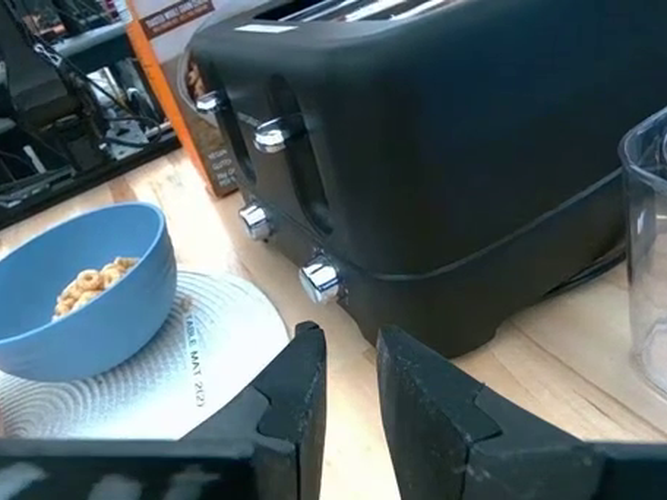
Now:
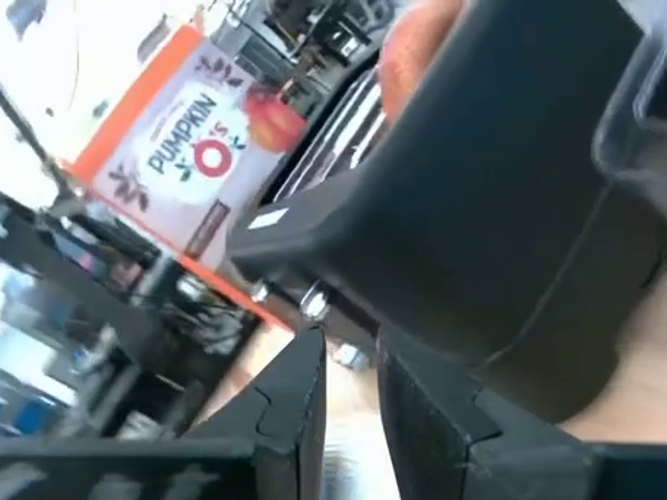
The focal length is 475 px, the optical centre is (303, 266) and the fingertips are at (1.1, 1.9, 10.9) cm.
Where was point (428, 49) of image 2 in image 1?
out of view
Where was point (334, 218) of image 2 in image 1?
[354, 52]
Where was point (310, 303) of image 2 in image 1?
[267, 133]
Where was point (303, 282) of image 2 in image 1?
[267, 112]
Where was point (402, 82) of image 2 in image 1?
out of view
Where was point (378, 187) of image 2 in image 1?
[417, 47]
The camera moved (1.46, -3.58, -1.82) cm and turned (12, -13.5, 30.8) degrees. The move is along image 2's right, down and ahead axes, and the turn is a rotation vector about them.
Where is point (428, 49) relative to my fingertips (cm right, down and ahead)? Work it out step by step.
Match in image 1: out of view, so can't triangulate
Estimated depth: about 24.8 cm
Right of the camera = (x - centre x) * depth / focal length = (428 - 303) * 24.8 / 475 = 6.5 cm
Down from the camera = (y - centre y) * depth / focal length = (49 - 266) * 24.8 / 475 = -11.3 cm
From the fingertips = (right, down, depth) - fingertips = (6.5, -11.3, 24.8) - (1.1, 1.9, 10.9) = (5.4, -13.2, 13.9) cm
Is that point where the fingertips would close? no
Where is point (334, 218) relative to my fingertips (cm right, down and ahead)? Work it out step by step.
Match in image 1: (354, 52)
Lens distortion: small
With the camera's turn undone = (354, 52) rotated by (-12, 13.5, -30.8) degrees = (370, 130)
Parallax in y = 130 - 218 = -88 px
Pixels from centre = 130 - 266 = -136 px
Depth = (focal length * move down - pixels from centre * move ahead) / parallax = (475 * (-3.58) - (-136) * (-1.82)) / (-88) = (-1700.5 - 247.52) / (-88) = -1948.02 / (-88) = 22.1 cm
Right of the camera = (x - centre x) * depth / focal length = (334 - 303) * 22.1 / 475 = 1.4 cm
Down from the camera = (y - centre y) * depth / focal length = (218 - 266) * 22.1 / 475 = -2.2 cm
From the fingertips = (right, down, depth) - fingertips = (1.4, -2.2, 22.1) - (1.1, 1.9, 10.9) = (0.3, -4.1, 11.2) cm
Is that point where the fingertips would close? no
